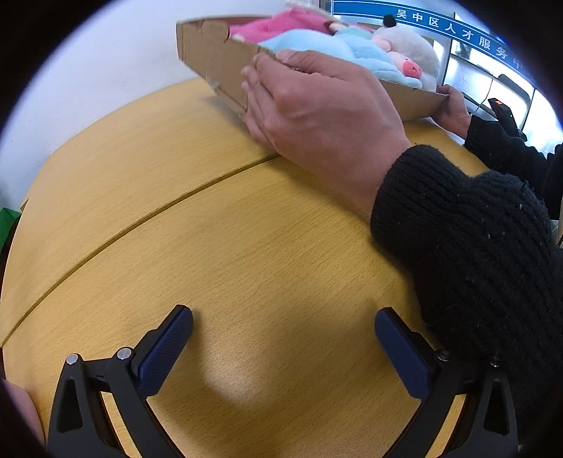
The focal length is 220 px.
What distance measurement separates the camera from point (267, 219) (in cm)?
16.8

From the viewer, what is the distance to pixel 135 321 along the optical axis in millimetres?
116

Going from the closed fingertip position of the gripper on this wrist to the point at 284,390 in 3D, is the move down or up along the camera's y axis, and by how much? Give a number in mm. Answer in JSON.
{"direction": "down", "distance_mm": 46}

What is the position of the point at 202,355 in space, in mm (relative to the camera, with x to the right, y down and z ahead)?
(-47, 66, 109)

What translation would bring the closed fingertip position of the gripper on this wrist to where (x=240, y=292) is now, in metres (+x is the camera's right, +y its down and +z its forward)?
(-0.027, -0.004, 0.003)

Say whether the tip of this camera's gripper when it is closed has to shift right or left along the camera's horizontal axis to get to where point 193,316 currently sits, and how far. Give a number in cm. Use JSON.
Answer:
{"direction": "left", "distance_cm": 5.6}

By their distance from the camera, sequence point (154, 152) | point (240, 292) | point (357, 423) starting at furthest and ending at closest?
point (154, 152) > point (240, 292) > point (357, 423)

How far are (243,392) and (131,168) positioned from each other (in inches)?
10.41

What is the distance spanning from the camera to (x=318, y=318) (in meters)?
0.124

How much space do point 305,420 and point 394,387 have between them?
0.188ft

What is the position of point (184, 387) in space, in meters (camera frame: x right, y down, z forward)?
(-0.057, 0.084, 0.096)

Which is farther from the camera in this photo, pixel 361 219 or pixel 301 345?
pixel 361 219

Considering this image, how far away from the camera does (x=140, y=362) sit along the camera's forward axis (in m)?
0.060

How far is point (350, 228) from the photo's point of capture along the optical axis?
6.46 inches

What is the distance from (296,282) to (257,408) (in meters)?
0.083

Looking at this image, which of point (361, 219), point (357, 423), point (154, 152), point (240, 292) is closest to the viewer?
point (357, 423)

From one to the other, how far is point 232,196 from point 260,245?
0.056 m

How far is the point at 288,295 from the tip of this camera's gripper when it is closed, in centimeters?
0.5

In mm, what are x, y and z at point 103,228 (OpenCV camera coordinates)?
(-174, -15, 156)

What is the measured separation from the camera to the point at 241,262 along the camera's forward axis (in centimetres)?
14.7

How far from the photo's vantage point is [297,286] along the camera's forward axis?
13.7 cm

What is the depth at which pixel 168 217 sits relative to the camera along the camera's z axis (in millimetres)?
168

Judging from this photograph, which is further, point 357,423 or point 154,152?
point 154,152

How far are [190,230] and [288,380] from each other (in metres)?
0.130

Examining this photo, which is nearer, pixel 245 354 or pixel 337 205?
pixel 245 354

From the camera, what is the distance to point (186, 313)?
0.358ft

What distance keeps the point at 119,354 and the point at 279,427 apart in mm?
88
